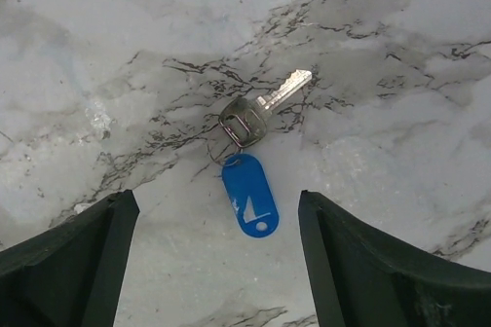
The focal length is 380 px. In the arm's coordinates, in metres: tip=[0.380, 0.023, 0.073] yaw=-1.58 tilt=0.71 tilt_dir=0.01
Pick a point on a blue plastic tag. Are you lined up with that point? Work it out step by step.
Blue plastic tag: pixel (244, 178)
Where the gripper would land if it went straight down: (220, 173)
Error right in the image ≈ 0.012 m
Error up in the image ≈ -0.003 m
Image right, in the arm's axes = (cos(yaw), sin(yaw)) = (cos(-1.58), sin(-1.58)) = (-0.009, -1.000)
Image up, in the arm's axes = (-sin(yaw), cos(yaw)) = (1.000, -0.009)
Move = error right * image right + error up * image up = 0.012 * (-0.009, -1.000) + (-0.003) * (1.000, -0.009) = (-0.003, -0.012) m
Target = tip + move = (0.380, 0.023) + (-0.003, -0.012) = (0.377, 0.011) m
Distance to move = sqrt((-0.003)^2 + (-0.012)^2) = 0.012 m
Lined up (within 0.02 m)? 0.012 < 0.02, so yes
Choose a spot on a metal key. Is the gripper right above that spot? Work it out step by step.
Metal key: pixel (244, 118)
Where the gripper would land if it went straight down: (220, 173)
Error right in the image ≈ 0.013 m
Error up in the image ≈ 0.029 m
Image right, in the arm's axes = (cos(yaw), sin(yaw)) = (cos(-1.58), sin(-1.58)) = (-0.009, -1.000)
Image up, in the arm's axes = (-sin(yaw), cos(yaw)) = (1.000, -0.009)
Move = error right * image right + error up * image up = 0.013 * (-0.009, -1.000) + 0.029 * (1.000, -0.009) = (0.029, -0.013) m
Target = tip + move = (0.380, 0.023) + (0.029, -0.013) = (0.409, 0.010) m
Distance to move = sqrt(0.029^2 + (-0.013)^2) = 0.032 m
Lined up (within 0.02 m)? 0.032 >= 0.02, so no
